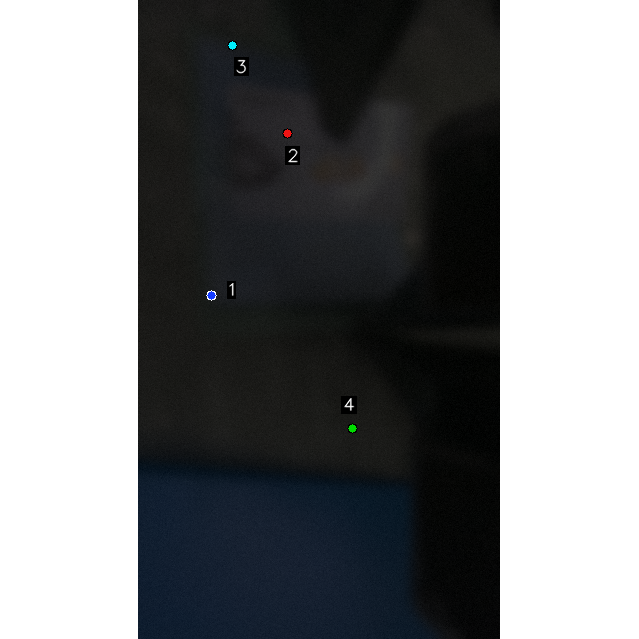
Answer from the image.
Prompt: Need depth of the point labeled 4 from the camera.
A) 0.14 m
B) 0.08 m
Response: A

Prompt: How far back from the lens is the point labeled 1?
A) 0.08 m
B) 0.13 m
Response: B

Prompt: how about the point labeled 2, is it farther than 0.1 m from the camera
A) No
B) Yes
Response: B

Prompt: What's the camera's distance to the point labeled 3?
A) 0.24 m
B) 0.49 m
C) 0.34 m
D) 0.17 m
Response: D

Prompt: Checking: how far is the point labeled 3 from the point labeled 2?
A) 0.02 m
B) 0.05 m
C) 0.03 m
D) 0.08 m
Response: D

